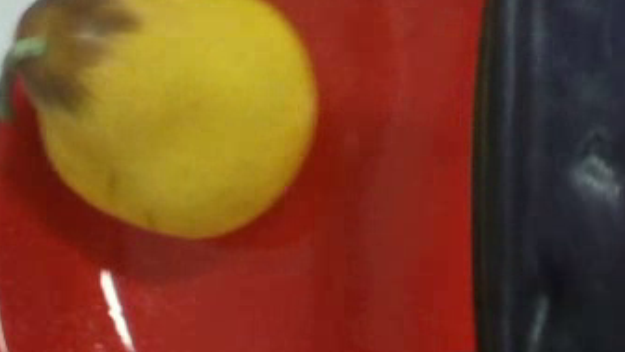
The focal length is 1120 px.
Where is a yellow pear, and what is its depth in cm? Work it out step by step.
Location: (170, 105)
Edge pixels: (14, 41), (307, 151)
Span in the image = √((307 − 14)² + (151 − 41)²) = 313 px
Real span ≈ 8.1 cm
Distance from the camera = focal length × real span ÷ span in the image = 1120 × 8.1 ÷ 313 = 29.0 cm
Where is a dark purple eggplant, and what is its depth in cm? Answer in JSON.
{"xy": [599, 123], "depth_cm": 15.6}
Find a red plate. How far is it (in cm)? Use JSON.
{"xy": [358, 330], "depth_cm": 33.5}
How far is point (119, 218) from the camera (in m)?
0.314
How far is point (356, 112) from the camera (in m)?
0.338
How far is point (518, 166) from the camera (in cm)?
15.9
